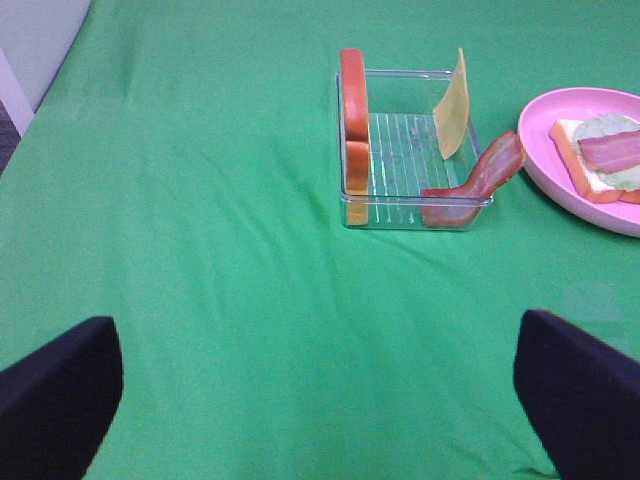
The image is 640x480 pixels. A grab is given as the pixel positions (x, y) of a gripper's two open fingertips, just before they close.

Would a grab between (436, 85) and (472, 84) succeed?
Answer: Yes

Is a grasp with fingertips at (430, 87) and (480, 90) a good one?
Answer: Yes

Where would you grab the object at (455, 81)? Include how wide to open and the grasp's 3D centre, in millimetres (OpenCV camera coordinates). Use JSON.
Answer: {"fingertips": [[434, 102], [481, 103]], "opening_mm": 47, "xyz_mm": [141, -116, 499]}

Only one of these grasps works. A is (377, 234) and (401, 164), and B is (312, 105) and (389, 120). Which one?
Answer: B

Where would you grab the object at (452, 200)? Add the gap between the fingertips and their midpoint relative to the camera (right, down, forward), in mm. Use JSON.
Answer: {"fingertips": [[409, 239], [431, 177]], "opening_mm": 84, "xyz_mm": [95, -11, 455]}

